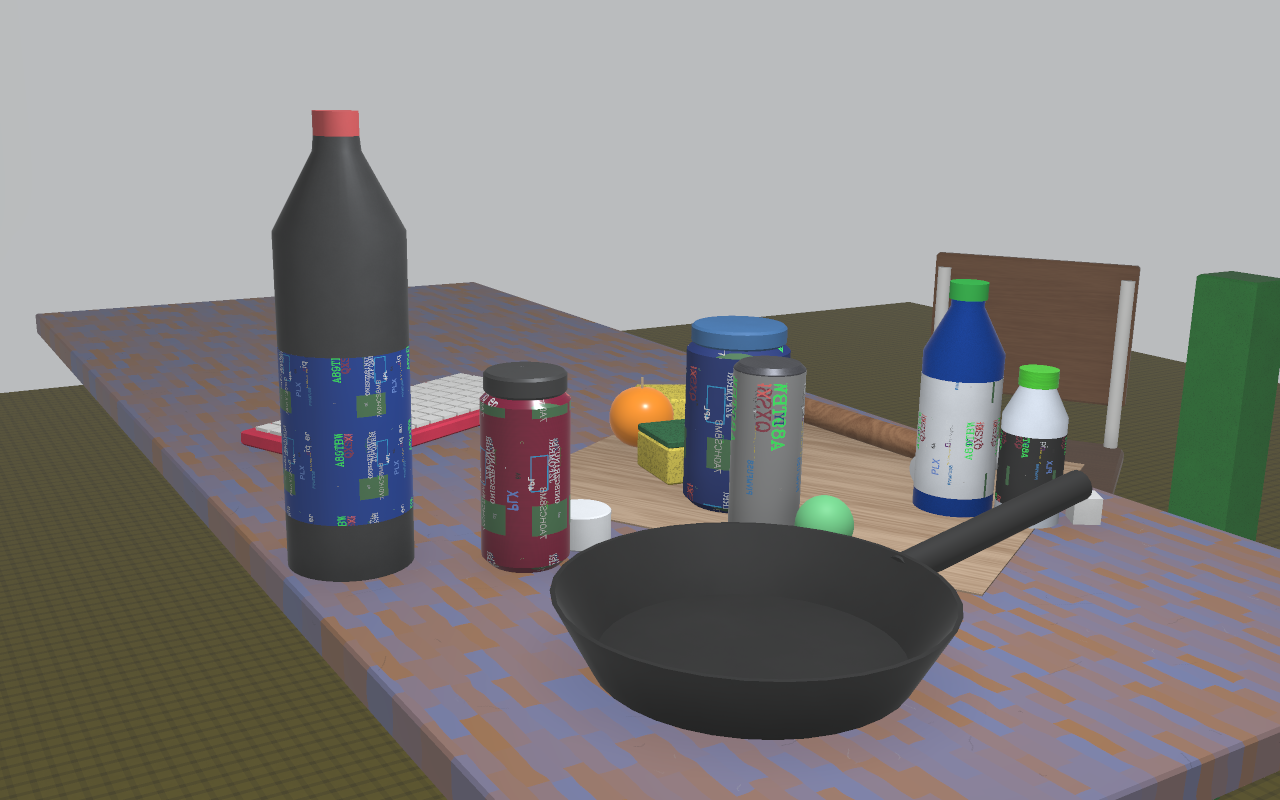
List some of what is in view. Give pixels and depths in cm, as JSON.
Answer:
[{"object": "bottle", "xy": [343, 364], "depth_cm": 85.3}, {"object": "can", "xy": [766, 440], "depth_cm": 94.4}]

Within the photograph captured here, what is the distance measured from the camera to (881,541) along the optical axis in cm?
98.2

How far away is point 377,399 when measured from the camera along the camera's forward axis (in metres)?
0.87

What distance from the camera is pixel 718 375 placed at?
1008 millimetres

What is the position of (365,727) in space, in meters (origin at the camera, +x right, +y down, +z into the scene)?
(-0.524, 0.625, 2.500)

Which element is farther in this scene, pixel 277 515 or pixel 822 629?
pixel 277 515

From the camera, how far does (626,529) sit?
3.285 ft

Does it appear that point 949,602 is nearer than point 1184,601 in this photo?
Yes

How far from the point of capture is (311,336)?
84.9cm

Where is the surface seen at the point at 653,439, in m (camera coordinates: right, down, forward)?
(0.012, 0.034, 1.126)

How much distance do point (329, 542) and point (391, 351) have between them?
0.14 meters

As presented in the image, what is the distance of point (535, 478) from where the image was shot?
2.917 ft

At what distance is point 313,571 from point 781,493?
0.34 meters

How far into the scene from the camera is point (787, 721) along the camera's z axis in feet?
2.22

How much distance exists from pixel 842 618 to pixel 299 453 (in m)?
0.37

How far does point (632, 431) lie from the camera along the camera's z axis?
3.903ft

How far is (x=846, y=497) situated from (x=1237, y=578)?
0.30 m

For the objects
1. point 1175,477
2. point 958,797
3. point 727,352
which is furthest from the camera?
point 1175,477
